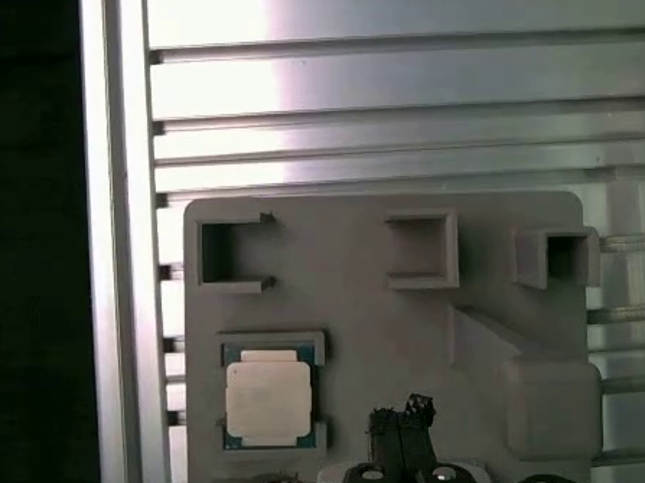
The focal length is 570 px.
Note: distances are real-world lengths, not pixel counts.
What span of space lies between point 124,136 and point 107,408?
0.150 metres

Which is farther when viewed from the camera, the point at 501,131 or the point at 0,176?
the point at 0,176

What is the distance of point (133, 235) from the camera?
322 millimetres

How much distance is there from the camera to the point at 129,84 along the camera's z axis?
1.047 ft

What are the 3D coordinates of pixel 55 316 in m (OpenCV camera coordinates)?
(-0.528, 0.147, 1.176)

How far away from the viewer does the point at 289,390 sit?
298 millimetres

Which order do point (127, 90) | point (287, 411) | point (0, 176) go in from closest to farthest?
point (287, 411), point (127, 90), point (0, 176)

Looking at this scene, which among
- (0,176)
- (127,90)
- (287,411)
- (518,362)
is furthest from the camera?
(0,176)

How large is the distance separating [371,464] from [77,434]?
47.96 inches

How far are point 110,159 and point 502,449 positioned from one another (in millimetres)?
267

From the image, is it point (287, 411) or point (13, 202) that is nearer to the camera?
point (287, 411)

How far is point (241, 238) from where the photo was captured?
0.314 metres

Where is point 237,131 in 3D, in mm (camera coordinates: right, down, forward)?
(-47, -61, 319)

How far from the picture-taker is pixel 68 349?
3.859ft

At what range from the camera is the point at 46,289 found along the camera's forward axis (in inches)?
46.26

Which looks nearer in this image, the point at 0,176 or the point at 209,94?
the point at 209,94

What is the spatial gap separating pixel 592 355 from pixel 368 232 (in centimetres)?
14.4

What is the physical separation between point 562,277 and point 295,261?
143 mm

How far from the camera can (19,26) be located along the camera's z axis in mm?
1151

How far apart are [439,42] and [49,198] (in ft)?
3.443

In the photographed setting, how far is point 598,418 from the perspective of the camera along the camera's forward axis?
0.557ft

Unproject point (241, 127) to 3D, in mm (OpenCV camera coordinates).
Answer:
(-45, -64, 319)

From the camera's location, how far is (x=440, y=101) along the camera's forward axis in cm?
31.2
